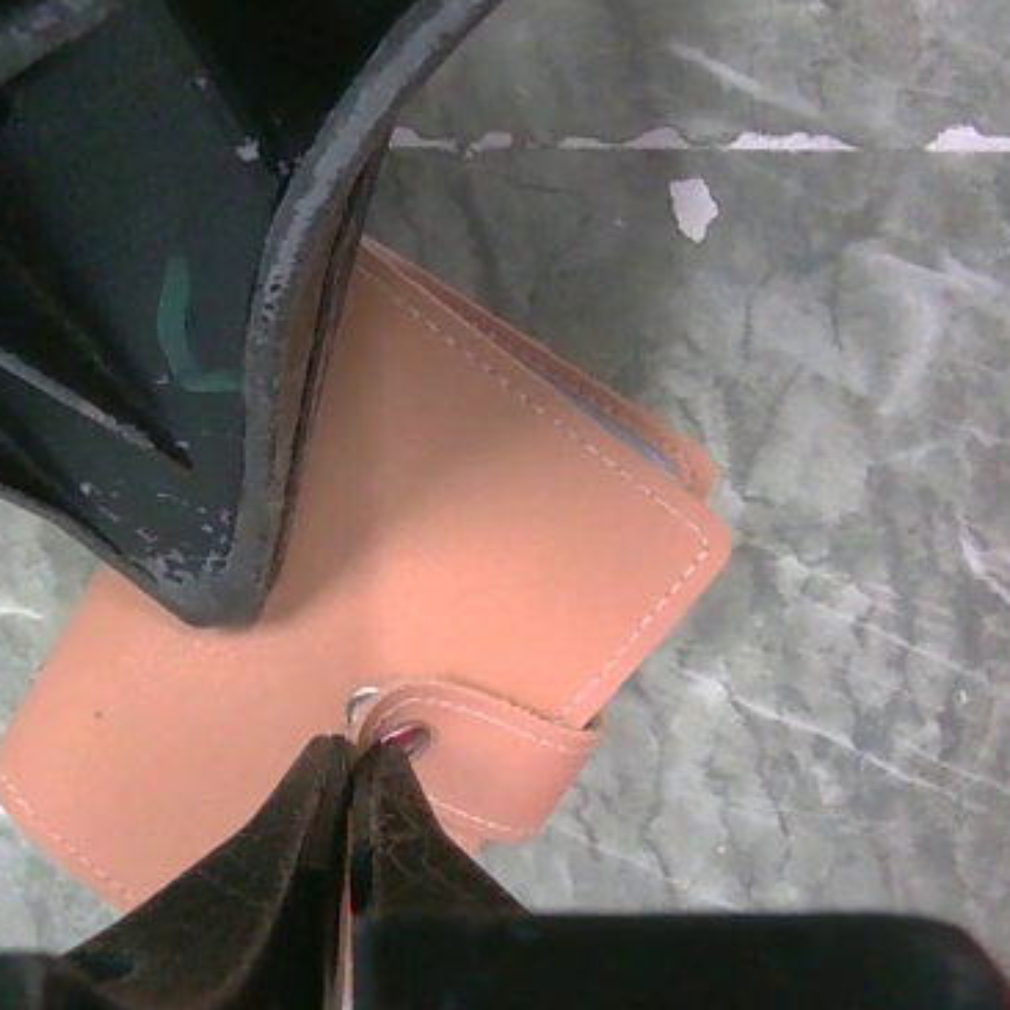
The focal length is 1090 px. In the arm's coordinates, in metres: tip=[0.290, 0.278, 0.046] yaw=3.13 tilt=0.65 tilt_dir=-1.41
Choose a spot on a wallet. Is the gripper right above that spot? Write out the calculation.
Wallet: pixel (503, 528)
Going straight down, the gripper lands at: (382, 738)
Offset right in the picture ≈ 0.016 m
Offset up in the picture ≈ 0.030 m
Picture right, in the arm's axes = (cos(yaw), sin(yaw)) = (cos(3.13), sin(3.13)) = (-1.000, 0.012)
Picture up, in the arm's axes = (-sin(yaw), cos(yaw)) = (-0.012, -1.000)
Move = offset right * picture right + offset up * picture up = 0.016 * (-1.000, 0.012) + 0.030 * (-0.012, -1.000) = (-0.016, -0.030) m
New position = tip + move = (0.290, 0.278) + (-0.016, -0.030) = (0.274, 0.248) m
Distance to move = sqrt((-0.016)^2 + (-0.030)^2) = 0.034 m
Lined up (within 0.02 m)? 0.034 >= 0.02, so no
